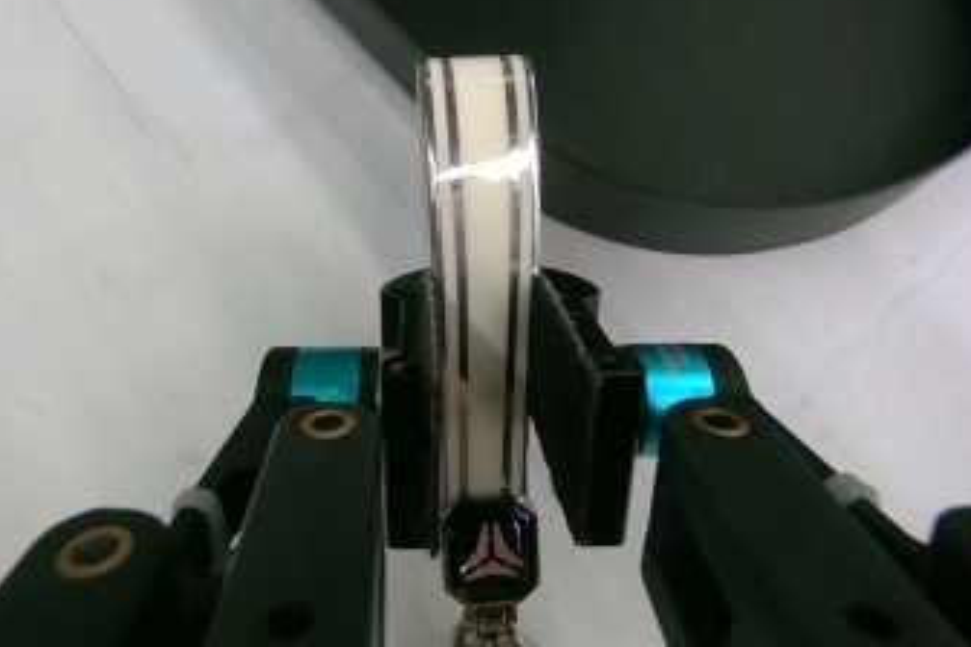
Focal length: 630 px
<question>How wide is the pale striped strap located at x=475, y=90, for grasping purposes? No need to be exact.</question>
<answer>15 mm</answer>
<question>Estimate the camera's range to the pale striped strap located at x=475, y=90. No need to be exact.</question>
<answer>90 mm</answer>
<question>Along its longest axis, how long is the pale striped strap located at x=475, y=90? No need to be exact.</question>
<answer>66 mm</answer>
